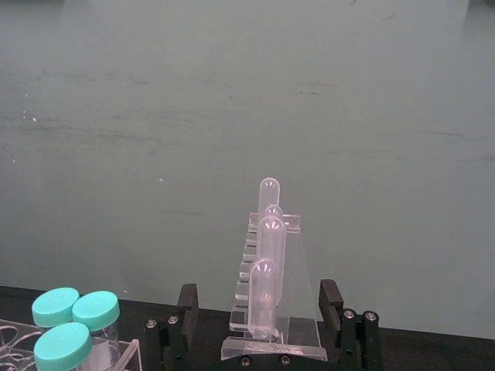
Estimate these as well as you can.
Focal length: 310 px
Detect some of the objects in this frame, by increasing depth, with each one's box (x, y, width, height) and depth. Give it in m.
clear plastic test tube: [248, 259, 30, 82], 0.114 m
clear plastic test tube: [257, 215, 29, 90], 0.124 m
vial with turquoise cap: [27, 322, 65, 49], 0.204 m
vial with turquoise cap: [72, 291, 49, 80], 0.236 m
vial with turquoise cap: [32, 288, 48, 45], 0.238 m

